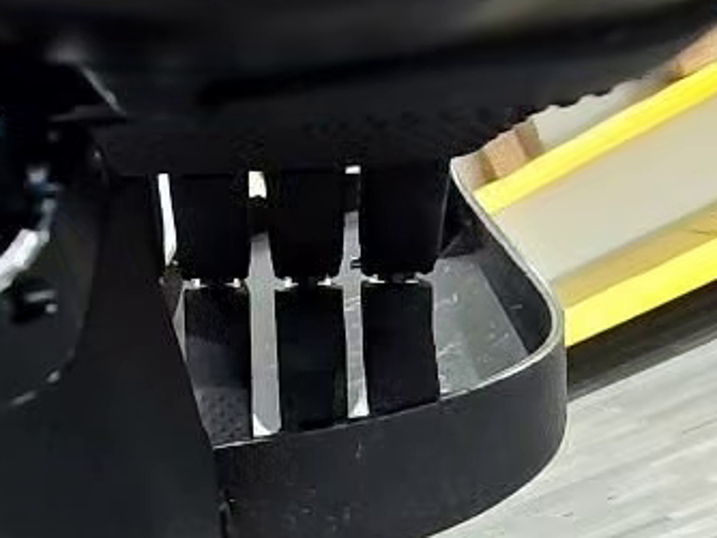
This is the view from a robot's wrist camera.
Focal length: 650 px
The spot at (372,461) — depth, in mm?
approximately 97 millimeters

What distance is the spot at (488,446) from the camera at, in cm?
approximately 10.8 centimeters

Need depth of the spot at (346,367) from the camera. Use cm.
approximately 12.6 centimeters

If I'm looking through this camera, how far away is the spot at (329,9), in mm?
approximately 49 millimeters

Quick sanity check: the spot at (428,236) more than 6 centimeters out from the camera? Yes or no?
yes

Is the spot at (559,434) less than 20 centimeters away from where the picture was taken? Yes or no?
yes

